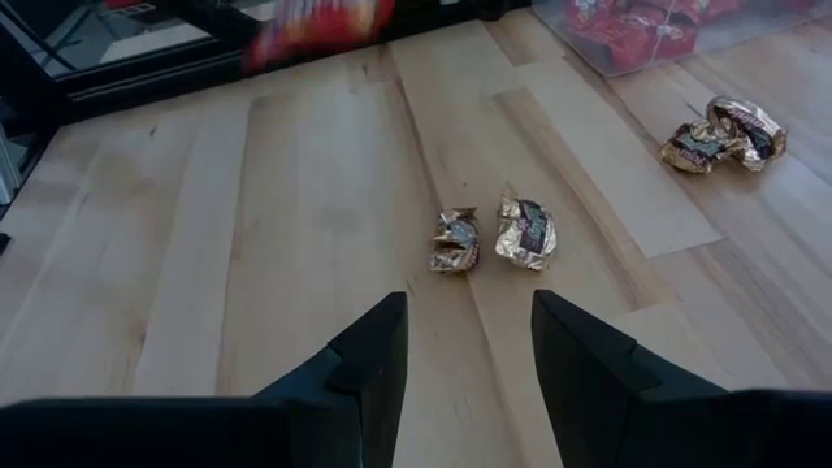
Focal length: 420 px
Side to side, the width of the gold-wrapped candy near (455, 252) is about 2.5 centimetres.
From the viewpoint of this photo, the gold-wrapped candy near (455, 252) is 22.5 centimetres away.
